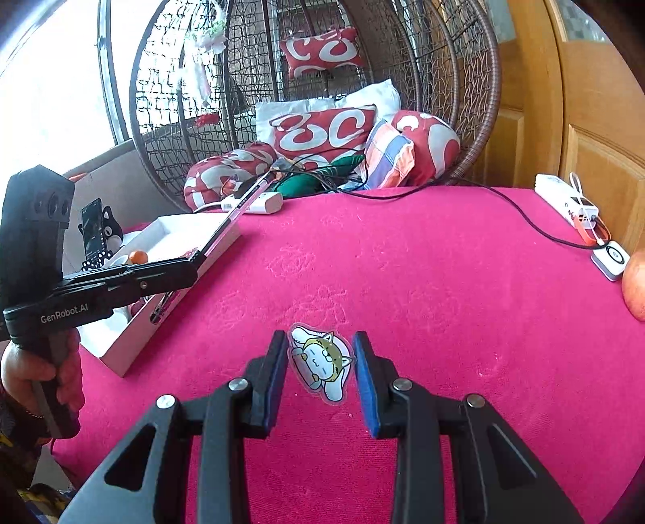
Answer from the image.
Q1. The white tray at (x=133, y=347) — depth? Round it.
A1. 22 cm

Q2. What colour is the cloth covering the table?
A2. The cloth is bright pink.

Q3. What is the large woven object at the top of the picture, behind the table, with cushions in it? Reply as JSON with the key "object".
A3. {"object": "hanging egg chair"}

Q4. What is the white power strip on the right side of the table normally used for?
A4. It is used to plug in and power several electrical devices from one outlet.

